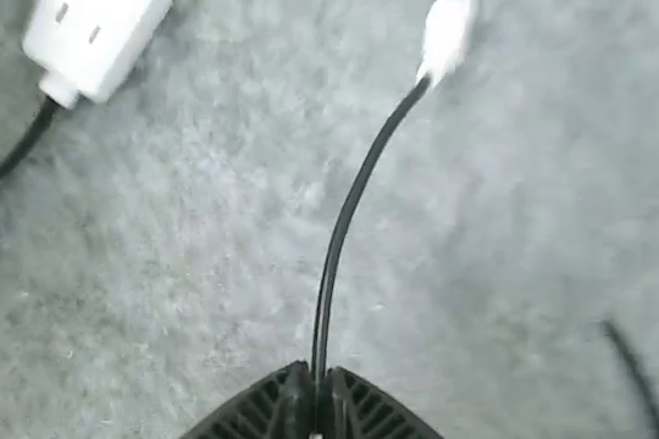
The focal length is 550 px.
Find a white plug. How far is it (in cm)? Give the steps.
Pixel: (447, 37)
Opposite edges: (422, 39), (468, 47)
Apparent span = √((468 − 422)² + (47 − 39)²) = 47 px
True span ≈ 2.0 cm
Depth = focal length × true span ÷ apparent span = 550 × 2.0 ÷ 47 = 23.4 cm
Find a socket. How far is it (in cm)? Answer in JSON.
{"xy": [86, 37], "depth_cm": 19.8}
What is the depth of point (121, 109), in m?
0.217
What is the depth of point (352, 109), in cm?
22.9
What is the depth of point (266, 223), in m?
0.227
